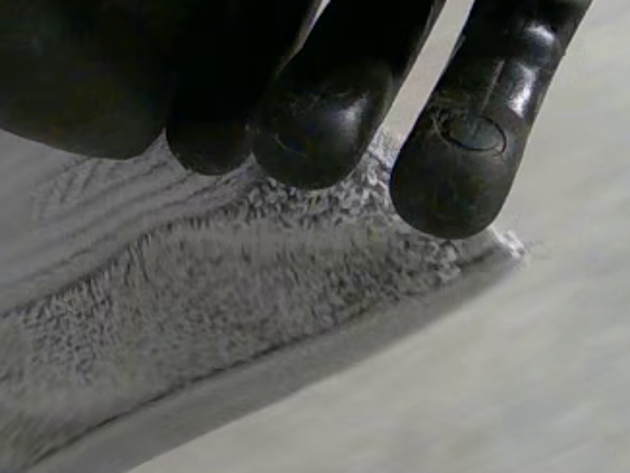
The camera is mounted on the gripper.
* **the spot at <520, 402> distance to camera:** 62 centimeters
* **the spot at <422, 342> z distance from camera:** 60 centimeters
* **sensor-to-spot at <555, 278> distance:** 64 centimeters
